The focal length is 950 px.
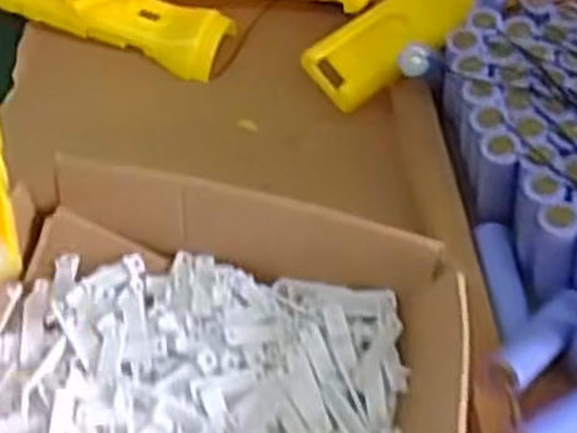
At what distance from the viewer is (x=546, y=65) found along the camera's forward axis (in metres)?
0.477

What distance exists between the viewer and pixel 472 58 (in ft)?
1.585

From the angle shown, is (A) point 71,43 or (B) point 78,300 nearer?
(B) point 78,300

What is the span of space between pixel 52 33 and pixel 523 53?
288 millimetres

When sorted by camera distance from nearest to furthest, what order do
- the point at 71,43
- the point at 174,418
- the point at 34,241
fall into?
the point at 174,418, the point at 34,241, the point at 71,43

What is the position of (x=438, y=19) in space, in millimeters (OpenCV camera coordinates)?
(82, -108, 524)

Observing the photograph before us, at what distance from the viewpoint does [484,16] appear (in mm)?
500

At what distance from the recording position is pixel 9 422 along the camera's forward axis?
0.395 metres

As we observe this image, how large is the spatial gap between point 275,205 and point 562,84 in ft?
0.499

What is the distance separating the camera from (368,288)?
0.449m

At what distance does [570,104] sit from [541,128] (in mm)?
22

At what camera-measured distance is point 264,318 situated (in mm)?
448

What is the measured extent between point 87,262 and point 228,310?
0.243 feet

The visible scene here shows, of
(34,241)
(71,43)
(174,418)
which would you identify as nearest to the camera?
(174,418)

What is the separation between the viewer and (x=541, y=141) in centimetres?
44.7

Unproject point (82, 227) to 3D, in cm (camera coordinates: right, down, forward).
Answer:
(-10.1, 0.6, 45.8)

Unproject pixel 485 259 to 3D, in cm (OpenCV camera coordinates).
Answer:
(9.5, 2.1, 46.9)

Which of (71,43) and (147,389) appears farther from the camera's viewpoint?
(71,43)

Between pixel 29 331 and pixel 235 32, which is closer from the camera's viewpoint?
pixel 29 331

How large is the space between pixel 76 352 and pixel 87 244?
0.194 ft

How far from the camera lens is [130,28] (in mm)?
577

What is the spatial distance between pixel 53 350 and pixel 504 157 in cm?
22.6

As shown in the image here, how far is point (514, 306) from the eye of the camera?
0.452m
